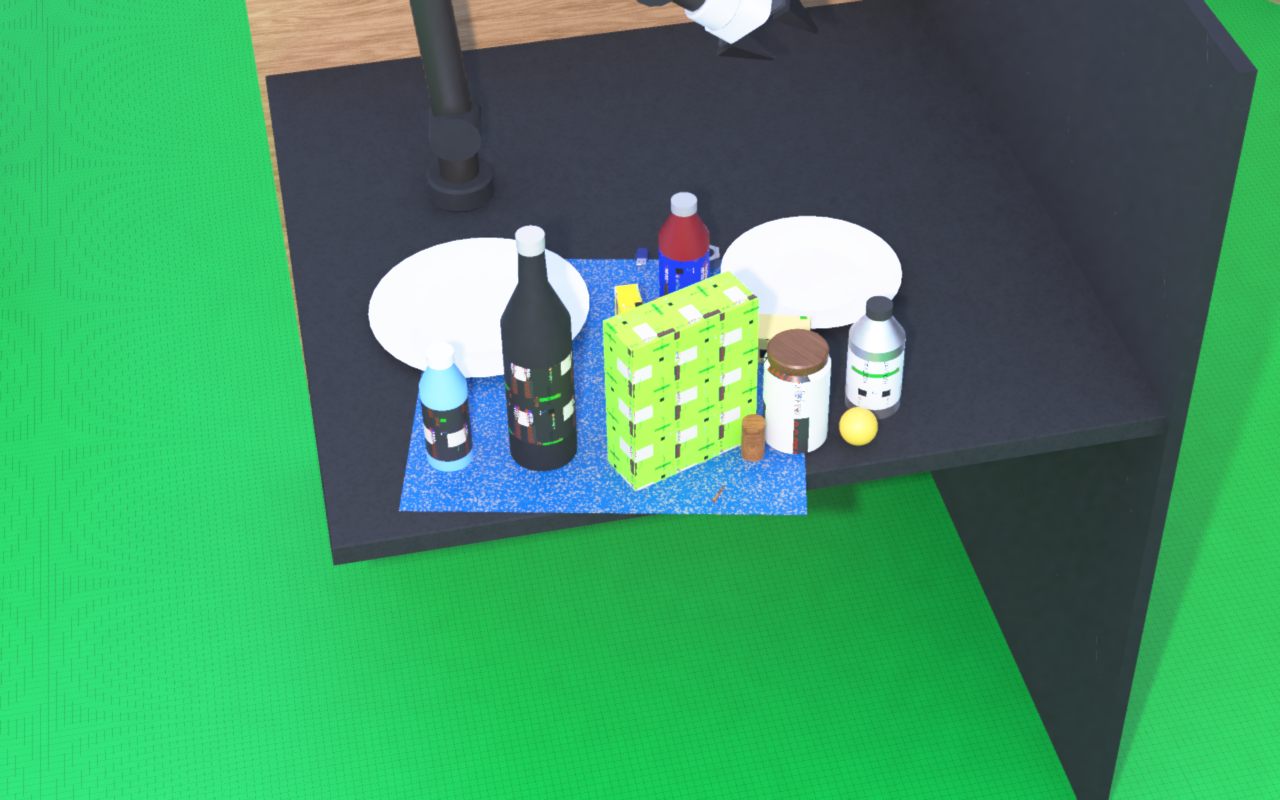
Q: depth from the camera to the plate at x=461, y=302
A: The plate at x=461, y=302 is at a depth of 2.60 metres.
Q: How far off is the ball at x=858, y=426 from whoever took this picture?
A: The camera sees the ball at x=858, y=426 at a depth of 2.38 metres.
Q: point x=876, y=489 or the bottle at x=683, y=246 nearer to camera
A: Between point x=876, y=489 and the bottle at x=683, y=246, the one more in the foreground is the bottle at x=683, y=246.
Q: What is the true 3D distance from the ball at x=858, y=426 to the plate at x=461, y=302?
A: Measured point to point, the ball at x=858, y=426 and the plate at x=461, y=302 are 0.53 metres apart.
